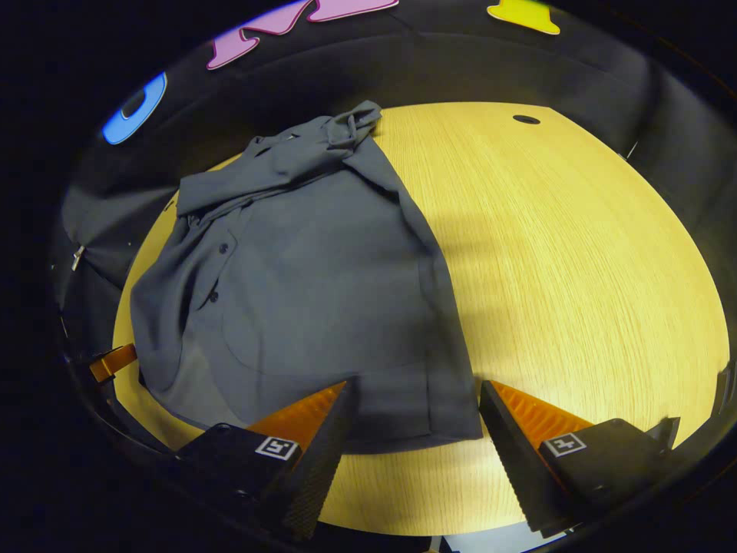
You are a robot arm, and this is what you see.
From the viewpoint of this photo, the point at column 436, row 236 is 22 centimetres away.
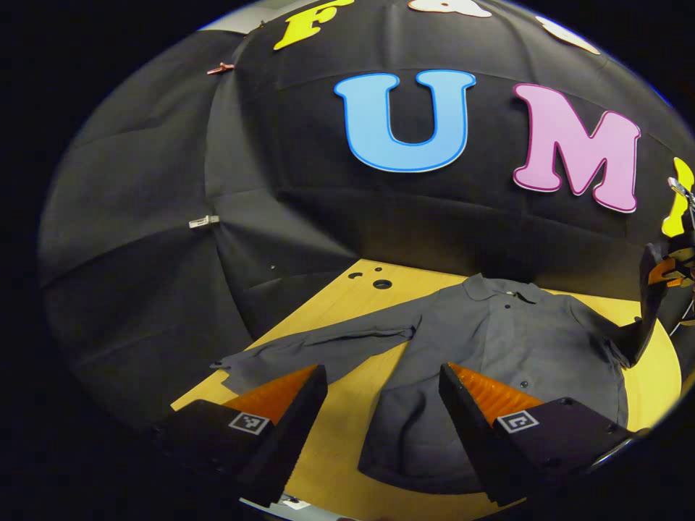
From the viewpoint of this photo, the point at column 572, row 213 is 33 centimetres away.
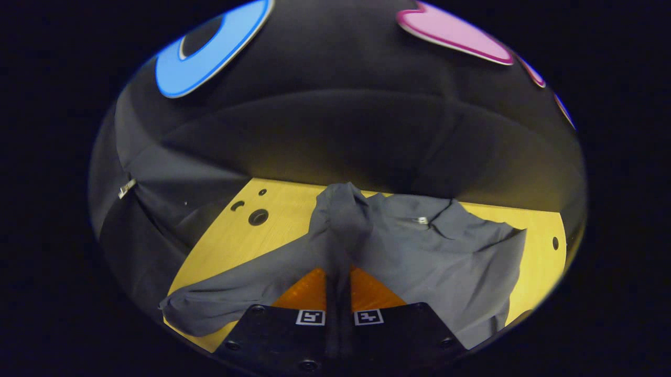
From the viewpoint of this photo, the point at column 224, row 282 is 22 centimetres away.
